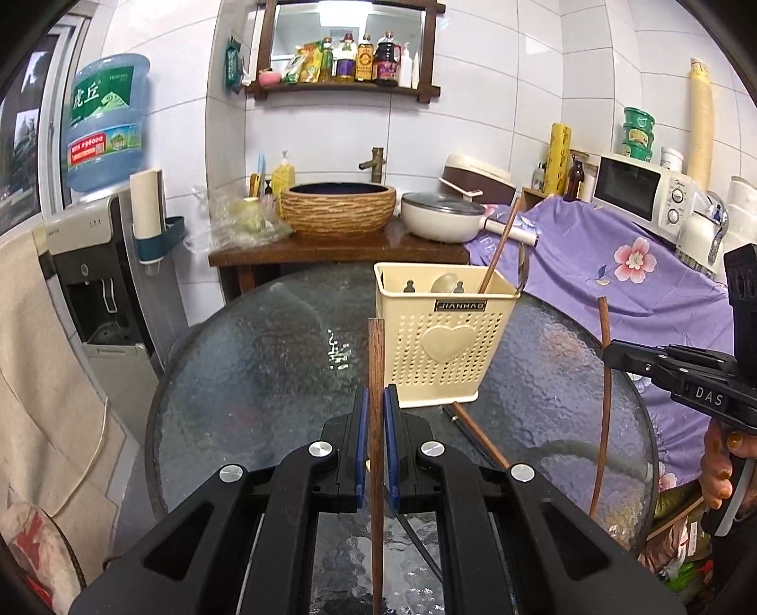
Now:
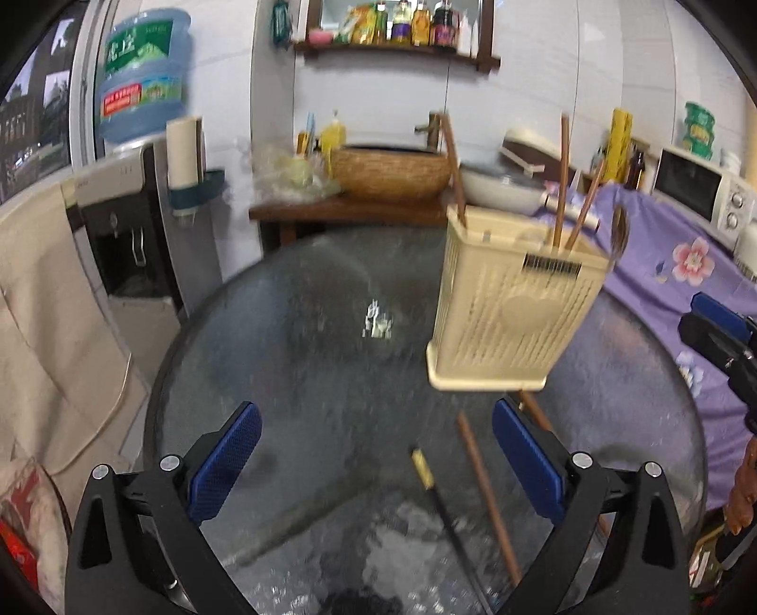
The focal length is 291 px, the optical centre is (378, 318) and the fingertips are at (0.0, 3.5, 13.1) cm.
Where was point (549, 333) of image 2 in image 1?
[470, 357]
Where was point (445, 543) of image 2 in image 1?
[413, 547]
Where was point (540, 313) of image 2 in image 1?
[456, 343]
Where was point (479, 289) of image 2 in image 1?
[402, 328]
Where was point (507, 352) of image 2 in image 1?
[436, 374]
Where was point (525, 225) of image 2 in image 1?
[444, 268]
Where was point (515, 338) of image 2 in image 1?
[440, 363]
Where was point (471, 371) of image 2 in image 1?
[408, 392]
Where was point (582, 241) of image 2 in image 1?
[499, 274]
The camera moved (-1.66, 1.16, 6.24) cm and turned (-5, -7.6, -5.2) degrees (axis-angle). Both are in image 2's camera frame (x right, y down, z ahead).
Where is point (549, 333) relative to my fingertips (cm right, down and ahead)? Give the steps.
Same point in image 1: (470, 357)
Lens distortion: too large to triangulate
Depth by eye: about 22.9 cm
Right of the camera: about 15.4 cm
Down from the camera: about 1.4 cm
Offset = (right, down, depth) - fingertips = (15.4, 1.4, 22.9) - (0.0, 3.5, 13.1) = (15.4, -2.1, 9.8) cm
Would the fingertips close on that exact spot? no
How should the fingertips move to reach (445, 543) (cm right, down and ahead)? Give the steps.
Same point in image 1: (413, 547)
Lens distortion: too large to triangulate
Depth by eye: about 15.9 cm
Right of the camera: about 4.9 cm
Down from the camera: about 16.3 cm
Offset = (right, down, depth) - fingertips = (4.9, 16.3, 15.9) - (0.0, 3.5, 13.1) = (4.9, 12.8, 2.8) cm
Would the fingertips close on that exact spot? no
